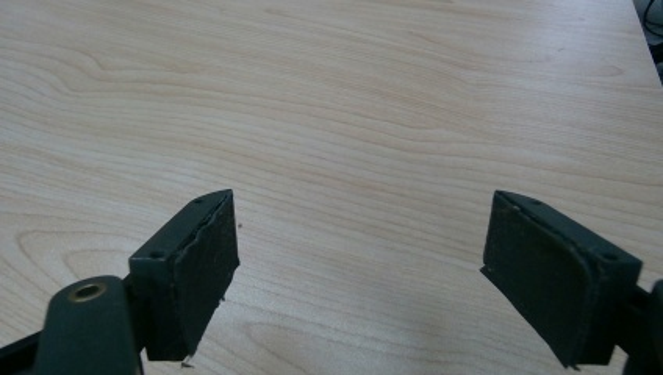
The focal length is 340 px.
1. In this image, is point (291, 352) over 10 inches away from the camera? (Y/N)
N
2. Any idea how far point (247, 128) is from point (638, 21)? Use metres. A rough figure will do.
About 0.29 metres
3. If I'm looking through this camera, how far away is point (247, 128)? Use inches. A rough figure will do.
About 7 inches
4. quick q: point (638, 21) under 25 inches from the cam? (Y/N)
Y
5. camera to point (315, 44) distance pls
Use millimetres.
About 239 millimetres
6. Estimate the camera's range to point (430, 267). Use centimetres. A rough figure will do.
About 14 centimetres
